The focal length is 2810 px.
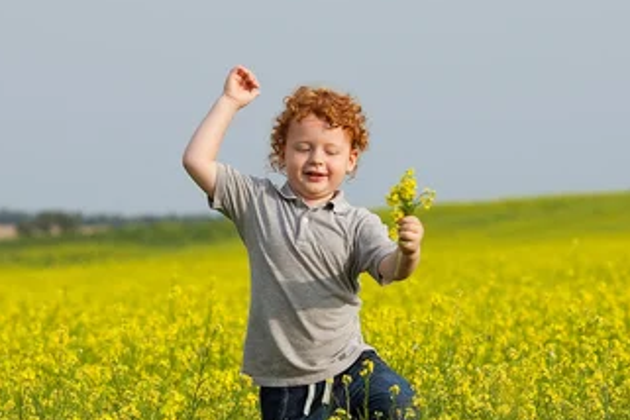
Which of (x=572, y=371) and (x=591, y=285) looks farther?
(x=591, y=285)

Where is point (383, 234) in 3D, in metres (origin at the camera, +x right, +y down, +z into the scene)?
(0.30, 0.11, 12.20)

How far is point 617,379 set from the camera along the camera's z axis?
18.0 m

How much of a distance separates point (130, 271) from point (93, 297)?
1748 cm

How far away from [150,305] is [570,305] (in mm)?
9069

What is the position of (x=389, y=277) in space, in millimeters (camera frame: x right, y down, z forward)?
(315, 286, 11866)

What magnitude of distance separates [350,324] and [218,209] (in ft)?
2.60

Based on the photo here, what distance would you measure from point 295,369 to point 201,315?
15.1 meters

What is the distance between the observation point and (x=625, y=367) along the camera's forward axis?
17854 mm

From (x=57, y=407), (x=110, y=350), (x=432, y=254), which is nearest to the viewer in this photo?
(x=57, y=407)

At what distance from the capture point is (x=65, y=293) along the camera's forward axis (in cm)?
3636

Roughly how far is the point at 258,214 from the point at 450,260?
39026 millimetres

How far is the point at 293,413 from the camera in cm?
1248

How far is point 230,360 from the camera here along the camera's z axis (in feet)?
70.1

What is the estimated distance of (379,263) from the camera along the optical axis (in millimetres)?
11960

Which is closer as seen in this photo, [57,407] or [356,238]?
[356,238]

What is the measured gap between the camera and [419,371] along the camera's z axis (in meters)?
16.2

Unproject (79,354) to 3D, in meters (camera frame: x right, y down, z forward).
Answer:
(-1.88, 1.15, 22.46)

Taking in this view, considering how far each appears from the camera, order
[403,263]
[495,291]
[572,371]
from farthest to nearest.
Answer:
[495,291], [572,371], [403,263]

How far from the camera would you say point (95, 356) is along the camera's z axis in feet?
77.3

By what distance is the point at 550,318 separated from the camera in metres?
24.2

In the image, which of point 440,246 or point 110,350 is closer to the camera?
point 110,350

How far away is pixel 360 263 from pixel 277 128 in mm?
942
